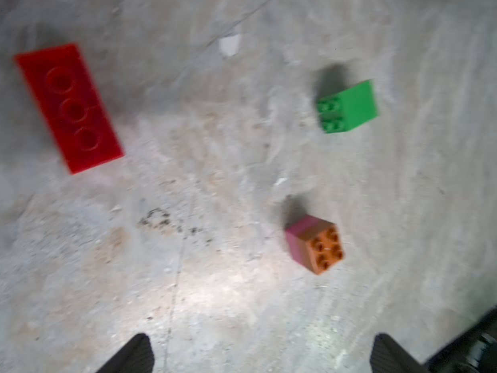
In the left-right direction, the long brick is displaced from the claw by 11.4 centimeters left.
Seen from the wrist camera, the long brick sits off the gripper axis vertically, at 5.7 centimeters up.
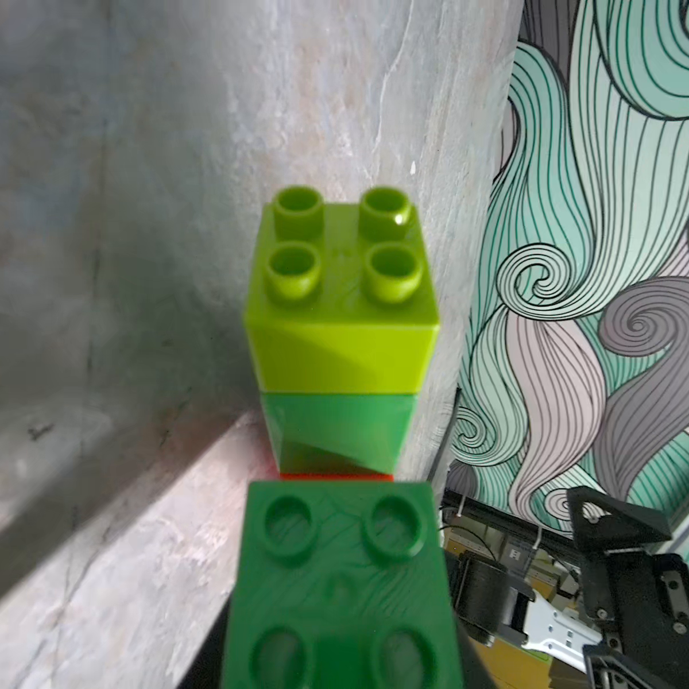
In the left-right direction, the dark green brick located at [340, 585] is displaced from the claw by 0.1 centimeters right.
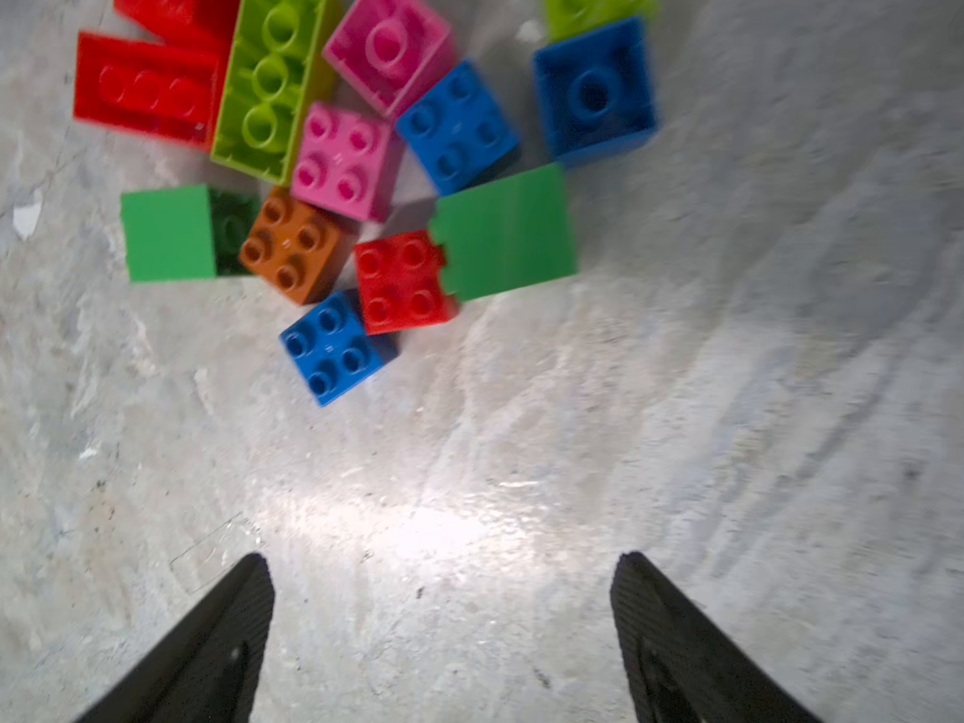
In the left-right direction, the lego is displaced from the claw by 3.4 centimeters left.
